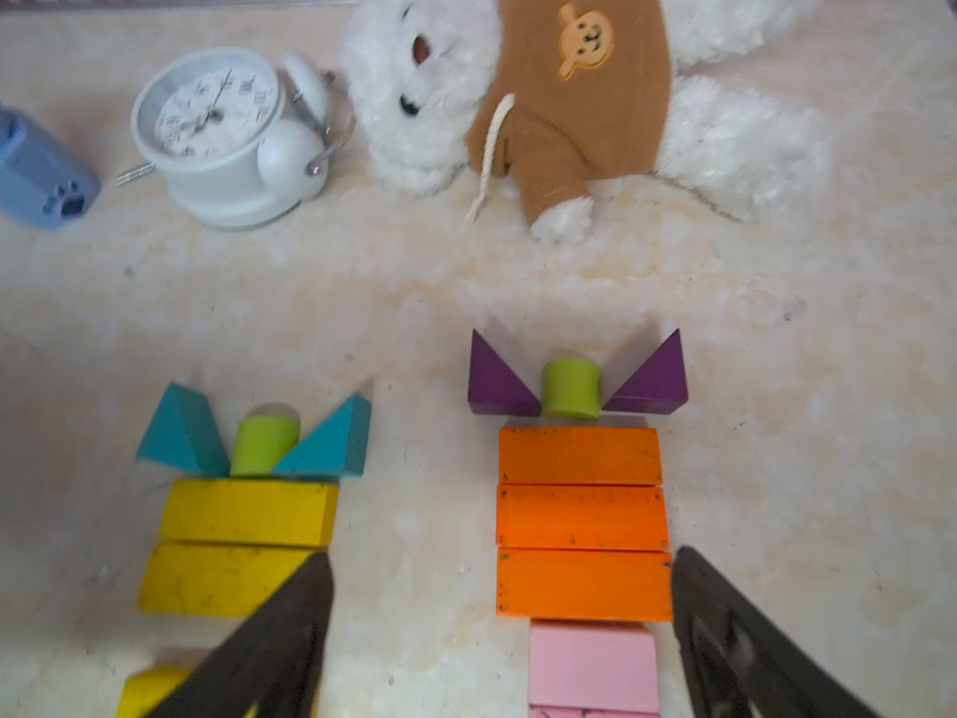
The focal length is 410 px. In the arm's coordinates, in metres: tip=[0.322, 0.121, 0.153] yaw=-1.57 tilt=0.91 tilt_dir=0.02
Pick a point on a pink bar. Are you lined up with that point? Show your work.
Pink bar: at (593, 663)
Going straight down, the gripper lands at: (503, 569)
Error right in the picture ≈ 0.042 m
Error up in the picture ≈ -0.037 m
Picture right, in the arm's axes = (cos(yaw), sin(yaw)) = (cos(-1.57), sin(-1.57)) = (0.001, -1.000)
Picture up, in the arm's axes = (-sin(yaw), cos(yaw)) = (1.000, 0.001)
Move = error right × picture right + error up × picture up = 0.042 × (0.001, -1.000) + (-0.037) × (1.000, 0.001) = (-0.037, -0.042) m
Goal = tip + move = (0.322, 0.121) + (-0.037, -0.042) = (0.285, 0.079) m
Length of the move = √((-0.037)² + (-0.042)²) = 0.056 m
Lined up (within 0.02 m)? 0.056 ≥ 0.02, so no
